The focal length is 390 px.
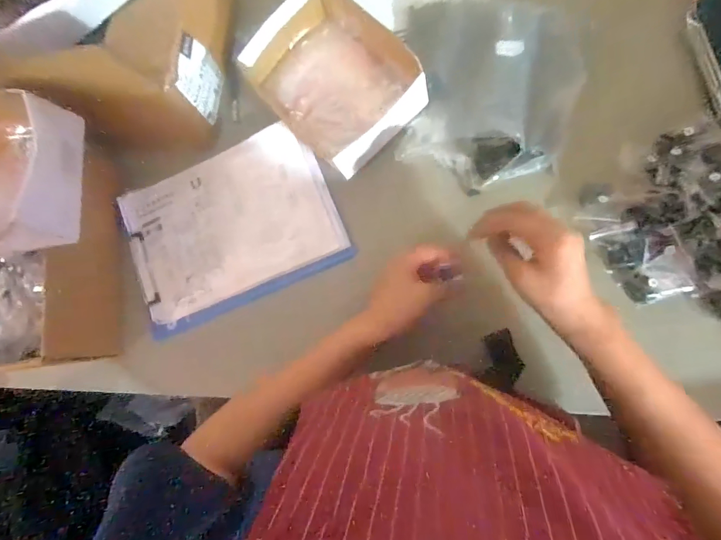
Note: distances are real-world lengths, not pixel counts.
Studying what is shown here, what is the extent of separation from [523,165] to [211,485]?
0.662m

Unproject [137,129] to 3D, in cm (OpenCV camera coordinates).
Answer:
(-34.3, -21.5, 56.7)

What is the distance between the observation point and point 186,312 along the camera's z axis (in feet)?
1.724

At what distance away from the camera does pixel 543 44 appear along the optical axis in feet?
1.622

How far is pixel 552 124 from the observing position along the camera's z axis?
1.652 feet

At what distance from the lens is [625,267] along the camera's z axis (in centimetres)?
49.4

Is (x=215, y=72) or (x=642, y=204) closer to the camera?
(x=642, y=204)

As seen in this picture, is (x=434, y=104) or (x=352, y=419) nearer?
(x=352, y=419)

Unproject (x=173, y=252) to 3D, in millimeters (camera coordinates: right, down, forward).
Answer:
(-278, -25, 547)

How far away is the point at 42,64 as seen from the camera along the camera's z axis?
457 millimetres

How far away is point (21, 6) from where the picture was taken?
1.352 ft

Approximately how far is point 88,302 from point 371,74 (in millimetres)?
507

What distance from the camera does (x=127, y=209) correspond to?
55.2 cm

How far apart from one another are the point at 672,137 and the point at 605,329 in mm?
325

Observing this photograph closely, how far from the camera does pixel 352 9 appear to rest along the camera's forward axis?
20.15 inches

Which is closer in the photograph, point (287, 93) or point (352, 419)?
point (352, 419)

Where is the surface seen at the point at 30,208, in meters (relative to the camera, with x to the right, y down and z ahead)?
(-0.333, -0.062, 0.364)

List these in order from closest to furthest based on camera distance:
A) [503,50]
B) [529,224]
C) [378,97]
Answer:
[529,224] → [503,50] → [378,97]

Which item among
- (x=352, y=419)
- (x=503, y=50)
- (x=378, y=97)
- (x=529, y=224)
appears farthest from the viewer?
(x=378, y=97)

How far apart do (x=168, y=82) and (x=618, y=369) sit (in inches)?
22.44

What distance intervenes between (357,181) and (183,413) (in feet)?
1.511

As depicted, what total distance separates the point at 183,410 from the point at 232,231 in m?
0.307

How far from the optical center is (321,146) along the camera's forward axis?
0.532 metres
